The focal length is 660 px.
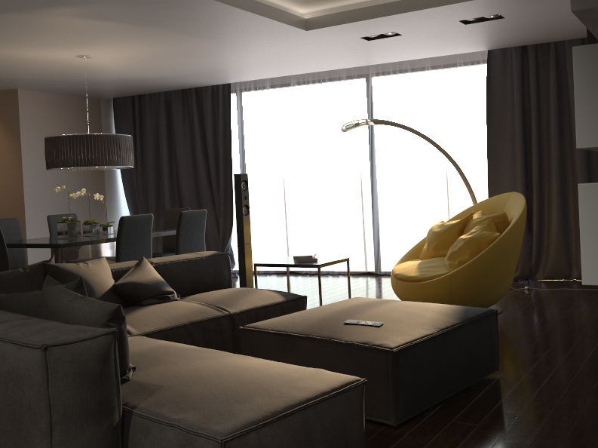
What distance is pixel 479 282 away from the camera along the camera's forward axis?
4.96m

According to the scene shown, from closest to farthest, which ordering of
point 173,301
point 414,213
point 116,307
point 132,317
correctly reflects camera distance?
1. point 116,307
2. point 132,317
3. point 173,301
4. point 414,213

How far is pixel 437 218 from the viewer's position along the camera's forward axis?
7784 millimetres

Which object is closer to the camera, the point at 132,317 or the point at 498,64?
the point at 132,317

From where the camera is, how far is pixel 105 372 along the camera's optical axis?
2295 mm

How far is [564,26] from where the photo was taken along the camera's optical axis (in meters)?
5.86

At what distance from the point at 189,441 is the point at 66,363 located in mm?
465

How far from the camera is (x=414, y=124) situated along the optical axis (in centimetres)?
787

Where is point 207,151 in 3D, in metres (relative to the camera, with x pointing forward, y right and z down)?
(9.01, -1.22, -0.97)

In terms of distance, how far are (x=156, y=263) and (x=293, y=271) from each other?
4.14 metres

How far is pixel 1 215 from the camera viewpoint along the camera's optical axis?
870 cm

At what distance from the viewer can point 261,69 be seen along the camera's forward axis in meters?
7.54

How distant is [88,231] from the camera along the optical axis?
21.6 ft

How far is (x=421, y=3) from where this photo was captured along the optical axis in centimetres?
516

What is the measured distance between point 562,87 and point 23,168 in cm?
641

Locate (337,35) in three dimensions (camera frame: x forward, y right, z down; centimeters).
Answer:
(596, 35, -172)

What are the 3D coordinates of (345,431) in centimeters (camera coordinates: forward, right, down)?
(244, 17, 75)

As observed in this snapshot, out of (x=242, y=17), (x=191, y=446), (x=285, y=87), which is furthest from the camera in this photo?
(x=285, y=87)

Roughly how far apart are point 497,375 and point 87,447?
7.79 ft

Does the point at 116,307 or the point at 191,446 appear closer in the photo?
the point at 191,446

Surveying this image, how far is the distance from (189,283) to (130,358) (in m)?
2.10

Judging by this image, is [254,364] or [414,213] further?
[414,213]

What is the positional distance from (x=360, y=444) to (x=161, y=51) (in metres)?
4.90
